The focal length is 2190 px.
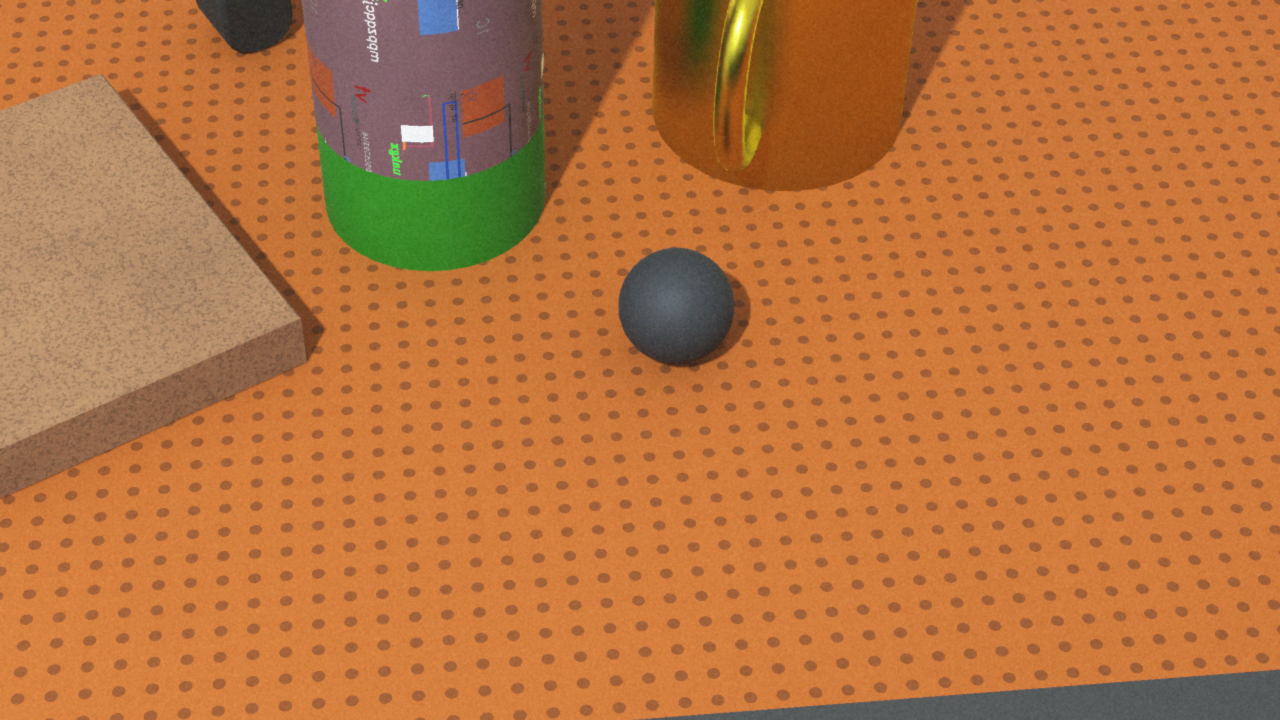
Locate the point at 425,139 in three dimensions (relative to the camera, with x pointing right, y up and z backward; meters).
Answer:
(-0.068, 0.070, -0.690)

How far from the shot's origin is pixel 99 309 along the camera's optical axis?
2.248ft

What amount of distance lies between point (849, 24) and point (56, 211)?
0.875 feet

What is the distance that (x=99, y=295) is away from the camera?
690 mm

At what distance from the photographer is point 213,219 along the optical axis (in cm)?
71.5

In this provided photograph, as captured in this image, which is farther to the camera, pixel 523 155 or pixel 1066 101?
pixel 1066 101

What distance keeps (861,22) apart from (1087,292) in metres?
0.117

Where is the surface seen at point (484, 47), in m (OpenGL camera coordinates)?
(-0.048, 0.096, -0.672)

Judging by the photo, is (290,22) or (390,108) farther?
(290,22)

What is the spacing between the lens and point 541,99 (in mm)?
719

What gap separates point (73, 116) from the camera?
75.1 centimetres

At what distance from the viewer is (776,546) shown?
2.134ft

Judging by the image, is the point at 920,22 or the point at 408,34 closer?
the point at 408,34

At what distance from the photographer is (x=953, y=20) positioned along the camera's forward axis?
83.3 cm

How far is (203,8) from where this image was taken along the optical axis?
809 millimetres

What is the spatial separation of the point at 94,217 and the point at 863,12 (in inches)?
10.24

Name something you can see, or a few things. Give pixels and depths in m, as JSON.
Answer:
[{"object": "ball", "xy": [676, 306], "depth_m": 0.676}]

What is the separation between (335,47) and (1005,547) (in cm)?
25.5
